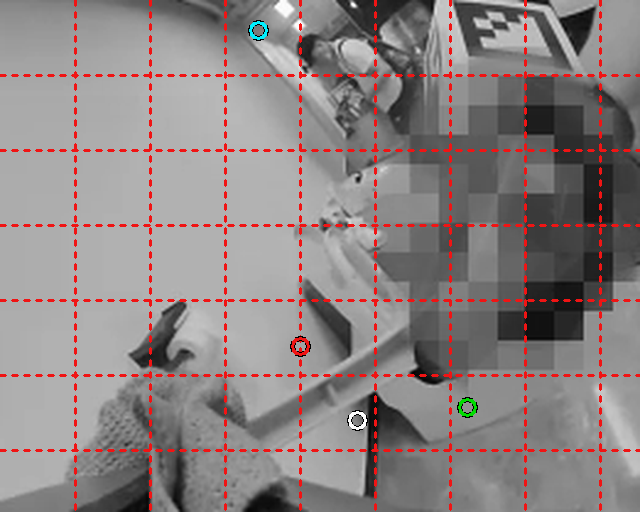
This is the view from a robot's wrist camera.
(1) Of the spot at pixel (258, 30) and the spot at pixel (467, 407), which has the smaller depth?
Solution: the spot at pixel (467, 407)
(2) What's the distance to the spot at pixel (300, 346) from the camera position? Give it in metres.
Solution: 1.37 m
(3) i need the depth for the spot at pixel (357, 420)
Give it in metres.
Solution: 1.40 m
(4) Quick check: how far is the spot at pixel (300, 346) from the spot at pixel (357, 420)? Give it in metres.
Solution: 0.37 m
